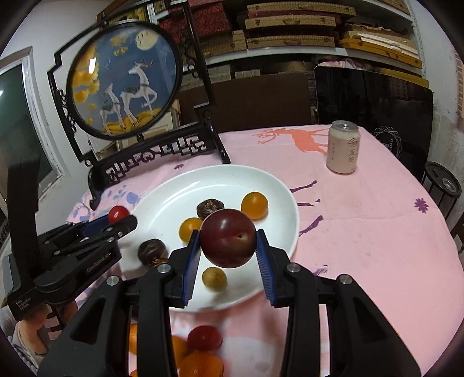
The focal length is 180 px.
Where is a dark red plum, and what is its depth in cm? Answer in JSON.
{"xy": [227, 242], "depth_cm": 10.6}
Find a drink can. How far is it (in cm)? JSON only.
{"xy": [342, 151], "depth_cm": 26.6}
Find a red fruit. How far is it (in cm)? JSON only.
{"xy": [204, 338], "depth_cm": 11.9}
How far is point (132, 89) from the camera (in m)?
0.322
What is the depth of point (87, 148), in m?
1.025
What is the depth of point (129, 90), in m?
0.321
